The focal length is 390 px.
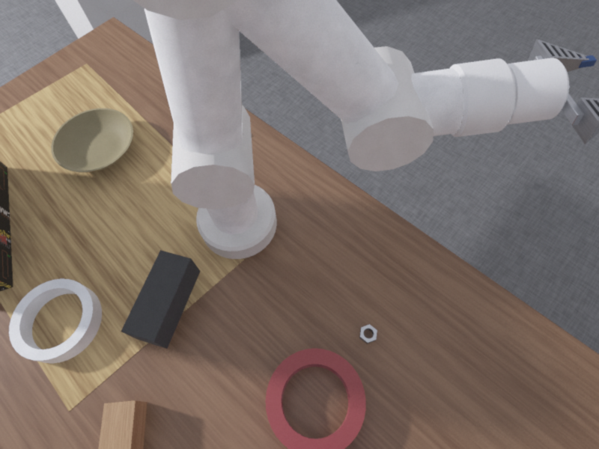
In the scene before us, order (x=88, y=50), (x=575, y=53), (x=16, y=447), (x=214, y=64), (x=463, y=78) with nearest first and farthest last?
(x=214, y=64), (x=463, y=78), (x=575, y=53), (x=16, y=447), (x=88, y=50)

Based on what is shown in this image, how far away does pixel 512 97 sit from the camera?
35.6 cm

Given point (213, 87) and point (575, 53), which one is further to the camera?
point (575, 53)

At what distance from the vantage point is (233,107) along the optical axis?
0.331 metres

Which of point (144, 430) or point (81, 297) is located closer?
point (144, 430)

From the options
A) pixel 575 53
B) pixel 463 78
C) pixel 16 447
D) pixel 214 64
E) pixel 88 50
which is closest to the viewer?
pixel 214 64

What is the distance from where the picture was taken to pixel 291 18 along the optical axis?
0.257 metres

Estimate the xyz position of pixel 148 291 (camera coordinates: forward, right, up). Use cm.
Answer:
(47.2, -18.1, -8.0)

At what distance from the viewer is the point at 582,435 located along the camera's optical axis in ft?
1.421

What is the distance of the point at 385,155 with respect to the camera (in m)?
0.386

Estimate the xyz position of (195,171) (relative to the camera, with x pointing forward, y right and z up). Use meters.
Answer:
(0.364, -0.096, 0.049)

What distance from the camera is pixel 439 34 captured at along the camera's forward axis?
175.9cm

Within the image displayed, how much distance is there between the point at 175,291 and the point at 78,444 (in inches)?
7.76

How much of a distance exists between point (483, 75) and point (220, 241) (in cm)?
34.9

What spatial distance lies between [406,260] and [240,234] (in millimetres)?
225

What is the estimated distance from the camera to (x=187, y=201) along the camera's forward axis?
16.09 inches

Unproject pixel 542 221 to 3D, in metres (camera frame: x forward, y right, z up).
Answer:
(1.330, 0.820, 0.011)

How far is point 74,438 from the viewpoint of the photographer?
44.6 cm

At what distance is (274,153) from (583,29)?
6.170ft

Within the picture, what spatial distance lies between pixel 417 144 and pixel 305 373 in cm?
29.0

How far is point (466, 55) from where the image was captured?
5.561 ft

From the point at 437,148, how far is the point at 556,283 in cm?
60.4
